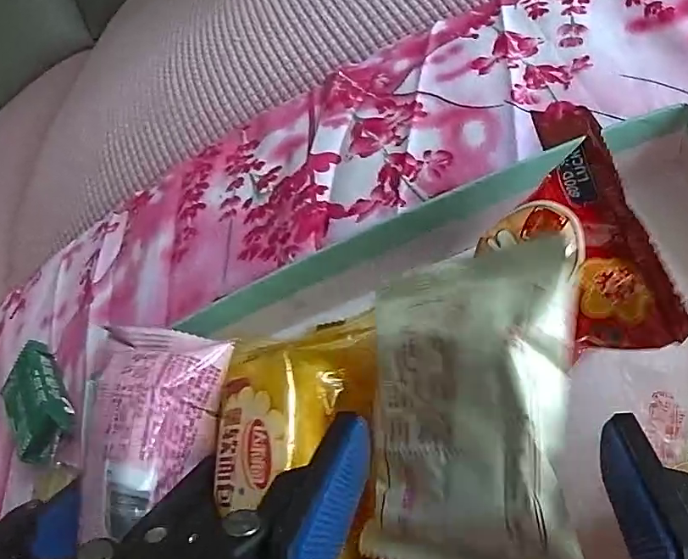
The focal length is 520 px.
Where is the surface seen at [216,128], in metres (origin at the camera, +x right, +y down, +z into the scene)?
(-0.093, -0.103, 0.348)

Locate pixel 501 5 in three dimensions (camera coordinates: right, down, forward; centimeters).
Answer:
(8.6, -16.7, 27.4)

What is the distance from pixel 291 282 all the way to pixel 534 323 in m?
0.108

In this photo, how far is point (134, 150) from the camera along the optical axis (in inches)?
14.98

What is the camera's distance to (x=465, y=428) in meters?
0.127

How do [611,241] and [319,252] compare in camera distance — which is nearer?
[611,241]

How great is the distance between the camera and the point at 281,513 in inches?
3.34

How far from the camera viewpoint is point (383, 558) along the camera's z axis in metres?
0.124

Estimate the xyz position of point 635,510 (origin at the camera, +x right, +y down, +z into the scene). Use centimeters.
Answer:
(4.9, 4.2, 7.5)

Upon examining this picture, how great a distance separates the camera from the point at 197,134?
0.353 m

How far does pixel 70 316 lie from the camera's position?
0.316 m

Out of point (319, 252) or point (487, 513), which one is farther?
point (319, 252)

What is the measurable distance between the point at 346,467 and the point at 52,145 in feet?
1.767

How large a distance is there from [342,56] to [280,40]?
0.065 meters

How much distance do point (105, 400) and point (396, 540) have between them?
10.2cm

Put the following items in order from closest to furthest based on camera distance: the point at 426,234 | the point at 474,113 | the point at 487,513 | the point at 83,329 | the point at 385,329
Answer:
the point at 487,513
the point at 385,329
the point at 426,234
the point at 474,113
the point at 83,329

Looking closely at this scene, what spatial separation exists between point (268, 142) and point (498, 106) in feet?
0.449

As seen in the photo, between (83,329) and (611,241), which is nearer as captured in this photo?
(611,241)

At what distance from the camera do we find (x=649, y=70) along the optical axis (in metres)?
0.206

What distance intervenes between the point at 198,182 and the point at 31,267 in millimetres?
216

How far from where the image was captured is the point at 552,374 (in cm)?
12.0

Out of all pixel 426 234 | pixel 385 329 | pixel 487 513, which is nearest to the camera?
pixel 487 513

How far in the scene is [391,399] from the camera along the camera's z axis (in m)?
0.144
